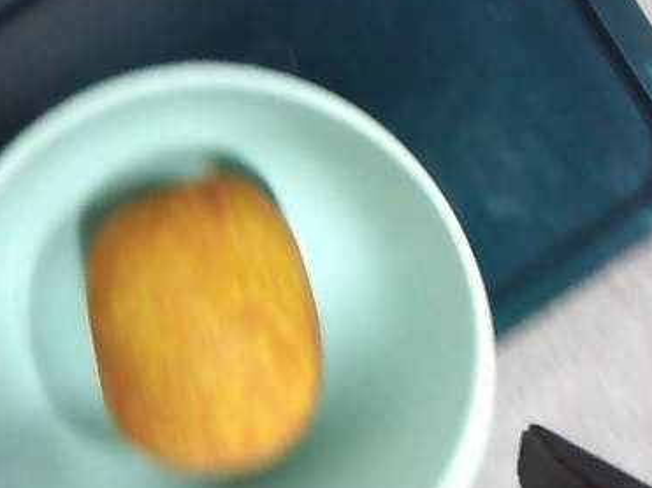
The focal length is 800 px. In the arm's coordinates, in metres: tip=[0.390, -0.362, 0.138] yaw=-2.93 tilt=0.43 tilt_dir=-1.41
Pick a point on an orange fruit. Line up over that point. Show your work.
Orange fruit: at (206, 325)
Spot straight below the gripper: (228, 407)
Error right in the image: about -0.005 m
Error up in the image: about 0.019 m
Image right, in the arm's axes = (cos(yaw), sin(yaw)) = (cos(-2.93), sin(-2.93)) = (-0.978, -0.210)
Image up, in the arm's axes = (-sin(yaw), cos(yaw)) = (0.210, -0.978)
Move = error right * image right + error up * image up = -0.005 * (-0.978, -0.210) + 0.019 * (0.210, -0.978) = (0.009, -0.018) m
New position = tip + move = (0.390, -0.362) + (0.009, -0.018) = (0.399, -0.380) m
Distance to move = sqrt(0.009^2 + (-0.018)^2) = 0.02012 m
Lined up before the move (within 0.02 m)? 0.02012 >= 0.02, so no
